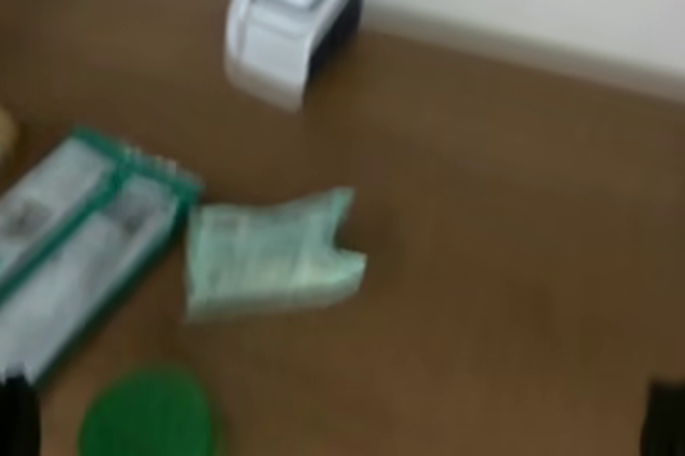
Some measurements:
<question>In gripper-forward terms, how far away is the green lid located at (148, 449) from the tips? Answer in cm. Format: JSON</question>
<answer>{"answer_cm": 14.5}</answer>
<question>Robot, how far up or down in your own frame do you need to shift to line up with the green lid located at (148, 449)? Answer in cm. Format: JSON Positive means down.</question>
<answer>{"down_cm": 16.6}</answer>
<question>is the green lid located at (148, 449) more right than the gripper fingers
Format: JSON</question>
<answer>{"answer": false}</answer>
